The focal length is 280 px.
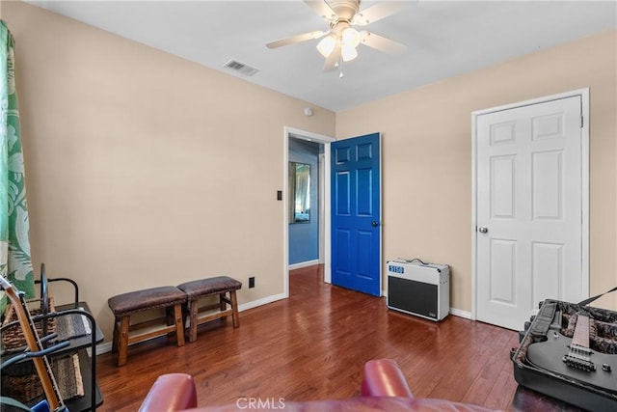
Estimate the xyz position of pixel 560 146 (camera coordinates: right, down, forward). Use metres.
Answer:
(2.15, -0.51, 2.40)

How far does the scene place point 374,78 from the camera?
3107 millimetres

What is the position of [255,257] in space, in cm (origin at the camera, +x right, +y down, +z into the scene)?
(-62, 60, 330)

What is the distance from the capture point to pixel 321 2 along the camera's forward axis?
1.58 m

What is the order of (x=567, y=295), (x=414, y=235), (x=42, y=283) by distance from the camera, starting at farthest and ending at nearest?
(x=414, y=235)
(x=567, y=295)
(x=42, y=283)

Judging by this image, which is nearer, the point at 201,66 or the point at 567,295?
the point at 567,295

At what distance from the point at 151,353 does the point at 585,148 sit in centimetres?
387

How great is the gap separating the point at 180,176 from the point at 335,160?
218cm

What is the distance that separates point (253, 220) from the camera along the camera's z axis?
128 inches

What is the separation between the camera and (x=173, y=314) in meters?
2.47

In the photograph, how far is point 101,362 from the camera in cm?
212

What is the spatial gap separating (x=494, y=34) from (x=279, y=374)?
3.09 m

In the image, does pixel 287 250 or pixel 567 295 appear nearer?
pixel 567 295

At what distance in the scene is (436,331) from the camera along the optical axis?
2.66 m

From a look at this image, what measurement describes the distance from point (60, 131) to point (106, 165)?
36 cm

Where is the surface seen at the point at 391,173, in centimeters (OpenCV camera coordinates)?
(107, -42, 360)

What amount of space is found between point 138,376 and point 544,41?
408cm

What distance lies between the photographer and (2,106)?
1.60 meters

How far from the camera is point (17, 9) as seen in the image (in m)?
1.93

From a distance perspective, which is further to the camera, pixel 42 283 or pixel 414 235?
pixel 414 235

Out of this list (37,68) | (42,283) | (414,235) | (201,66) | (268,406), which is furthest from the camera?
(414,235)

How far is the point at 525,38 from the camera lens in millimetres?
2320

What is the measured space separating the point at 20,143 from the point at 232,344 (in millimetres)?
2071
